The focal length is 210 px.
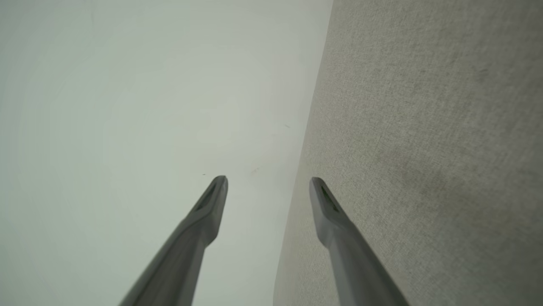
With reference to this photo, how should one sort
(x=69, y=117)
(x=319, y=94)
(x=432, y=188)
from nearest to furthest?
(x=432, y=188), (x=319, y=94), (x=69, y=117)

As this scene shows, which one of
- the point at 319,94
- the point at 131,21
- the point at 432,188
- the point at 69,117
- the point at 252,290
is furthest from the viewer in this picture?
the point at 252,290

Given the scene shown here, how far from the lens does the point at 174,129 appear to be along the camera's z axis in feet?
1.983

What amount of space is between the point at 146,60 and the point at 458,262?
0.658 m

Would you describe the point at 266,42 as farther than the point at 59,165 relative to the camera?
No

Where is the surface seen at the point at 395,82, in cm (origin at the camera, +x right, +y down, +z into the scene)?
(9.6, -5.4, 15.8)

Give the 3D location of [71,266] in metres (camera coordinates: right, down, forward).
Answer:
(-0.803, 0.459, 0.804)

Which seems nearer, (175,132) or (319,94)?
(319,94)

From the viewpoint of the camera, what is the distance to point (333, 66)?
29.2cm

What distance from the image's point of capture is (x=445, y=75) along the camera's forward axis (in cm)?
11.6

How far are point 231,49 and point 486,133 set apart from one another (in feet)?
1.762

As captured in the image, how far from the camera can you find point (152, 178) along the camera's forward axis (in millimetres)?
667

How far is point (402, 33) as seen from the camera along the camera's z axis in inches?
6.09

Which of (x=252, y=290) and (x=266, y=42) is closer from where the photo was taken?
(x=266, y=42)

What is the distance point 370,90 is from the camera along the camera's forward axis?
0.190 metres

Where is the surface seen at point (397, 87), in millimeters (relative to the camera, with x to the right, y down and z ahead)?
(96, -49, 156)

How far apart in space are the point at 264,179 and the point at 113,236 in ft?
2.011

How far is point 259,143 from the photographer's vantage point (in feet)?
2.089

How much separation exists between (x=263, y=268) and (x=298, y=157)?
541 millimetres

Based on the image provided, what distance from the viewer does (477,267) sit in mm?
91

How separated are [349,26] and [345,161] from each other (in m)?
0.169

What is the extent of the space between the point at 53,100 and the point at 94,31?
0.764ft

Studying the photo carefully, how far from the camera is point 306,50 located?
0.534 metres
